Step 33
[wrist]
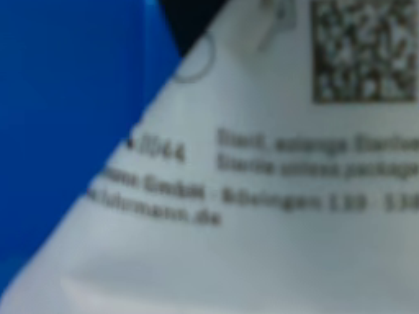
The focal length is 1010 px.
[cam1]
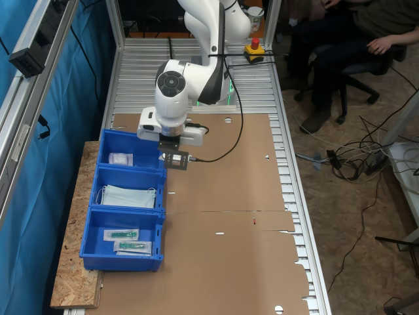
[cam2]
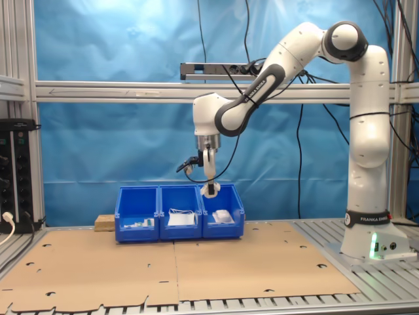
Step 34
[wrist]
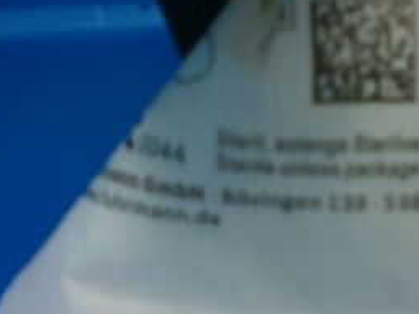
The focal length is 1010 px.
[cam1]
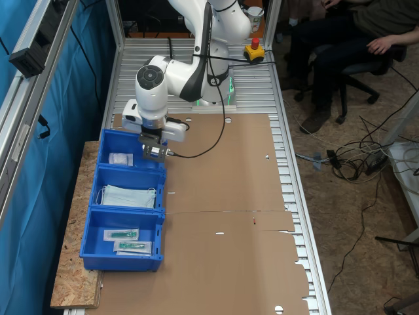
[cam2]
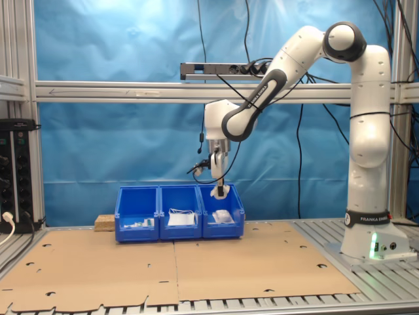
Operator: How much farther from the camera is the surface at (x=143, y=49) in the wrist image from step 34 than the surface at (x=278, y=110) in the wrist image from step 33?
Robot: 10.2 cm
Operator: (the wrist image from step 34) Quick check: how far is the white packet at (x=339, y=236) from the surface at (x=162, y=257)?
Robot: 1.6 cm
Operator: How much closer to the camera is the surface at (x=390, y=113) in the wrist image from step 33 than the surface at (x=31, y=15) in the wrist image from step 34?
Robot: 10.0 cm
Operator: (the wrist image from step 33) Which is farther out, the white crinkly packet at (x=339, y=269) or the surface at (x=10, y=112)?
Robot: the surface at (x=10, y=112)
